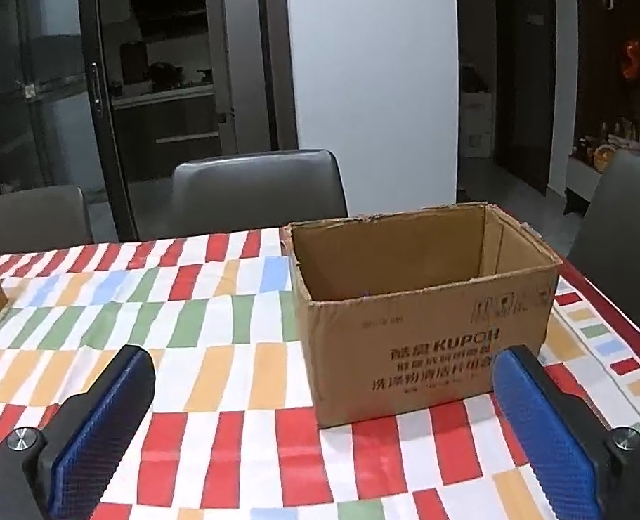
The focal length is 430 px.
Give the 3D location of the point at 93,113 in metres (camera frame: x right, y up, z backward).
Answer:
(-0.891, 0.559, -1.457)

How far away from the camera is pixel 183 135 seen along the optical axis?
334.3 cm

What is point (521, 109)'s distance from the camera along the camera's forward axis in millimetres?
2967

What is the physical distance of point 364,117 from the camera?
1462mm

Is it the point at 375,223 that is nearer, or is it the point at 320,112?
the point at 375,223

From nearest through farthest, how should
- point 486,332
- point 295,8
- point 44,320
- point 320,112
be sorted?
point 486,332
point 44,320
point 295,8
point 320,112

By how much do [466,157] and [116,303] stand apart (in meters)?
3.49

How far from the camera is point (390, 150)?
5.002 ft

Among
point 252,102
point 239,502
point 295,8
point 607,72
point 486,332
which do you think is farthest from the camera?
point 607,72

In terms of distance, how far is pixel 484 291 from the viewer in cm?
33.5

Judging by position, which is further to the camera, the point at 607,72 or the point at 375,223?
the point at 607,72

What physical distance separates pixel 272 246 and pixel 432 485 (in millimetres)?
503

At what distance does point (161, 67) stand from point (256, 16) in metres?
2.35

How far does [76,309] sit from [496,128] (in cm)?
361.2

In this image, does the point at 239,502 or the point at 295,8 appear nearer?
the point at 239,502

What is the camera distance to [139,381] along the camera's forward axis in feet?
0.36

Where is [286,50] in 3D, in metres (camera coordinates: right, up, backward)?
(-0.115, 0.702, -1.330)

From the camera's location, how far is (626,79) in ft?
6.55

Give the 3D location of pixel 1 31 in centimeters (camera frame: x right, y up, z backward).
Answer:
(-135.5, 92.8, -126.1)

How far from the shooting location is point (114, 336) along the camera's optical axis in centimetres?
53.5

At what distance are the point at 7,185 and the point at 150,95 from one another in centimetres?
185.0

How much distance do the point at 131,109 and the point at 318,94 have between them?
2.48 meters

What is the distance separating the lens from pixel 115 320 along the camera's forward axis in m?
0.57
